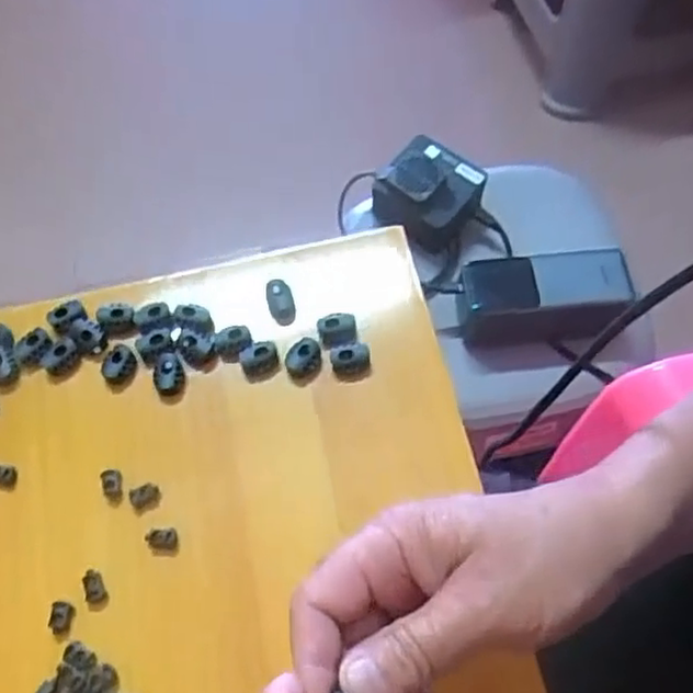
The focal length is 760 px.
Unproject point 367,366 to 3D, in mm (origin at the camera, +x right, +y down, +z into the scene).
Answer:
(11, 11, 413)

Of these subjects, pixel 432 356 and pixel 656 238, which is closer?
pixel 432 356

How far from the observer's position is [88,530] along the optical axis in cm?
38.5

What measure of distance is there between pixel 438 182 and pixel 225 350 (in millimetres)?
313

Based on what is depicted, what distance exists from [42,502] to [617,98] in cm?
102.5

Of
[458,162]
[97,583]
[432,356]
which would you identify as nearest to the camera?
[97,583]

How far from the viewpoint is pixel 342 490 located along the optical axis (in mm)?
410

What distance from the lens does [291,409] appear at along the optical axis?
41.1 centimetres

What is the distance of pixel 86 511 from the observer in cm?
39.0

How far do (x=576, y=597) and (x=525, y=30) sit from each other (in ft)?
3.67

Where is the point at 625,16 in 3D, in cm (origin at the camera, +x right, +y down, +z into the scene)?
(37.3, -44.1, 104.7)

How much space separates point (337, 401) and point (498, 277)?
26.5cm

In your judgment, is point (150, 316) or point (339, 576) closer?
point (339, 576)

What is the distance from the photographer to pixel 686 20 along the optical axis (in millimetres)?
1068

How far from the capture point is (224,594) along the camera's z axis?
0.39m

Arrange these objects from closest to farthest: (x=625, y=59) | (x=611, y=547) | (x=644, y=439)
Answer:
(x=611, y=547), (x=644, y=439), (x=625, y=59)

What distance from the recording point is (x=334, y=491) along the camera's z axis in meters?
0.41

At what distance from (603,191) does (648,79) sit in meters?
0.17

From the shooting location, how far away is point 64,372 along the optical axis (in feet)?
1.38

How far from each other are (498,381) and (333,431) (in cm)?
25.1

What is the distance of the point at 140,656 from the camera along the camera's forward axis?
36.4 cm

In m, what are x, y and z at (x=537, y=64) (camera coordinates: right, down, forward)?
(0.308, -0.456, 1.252)

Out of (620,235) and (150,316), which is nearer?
(150,316)
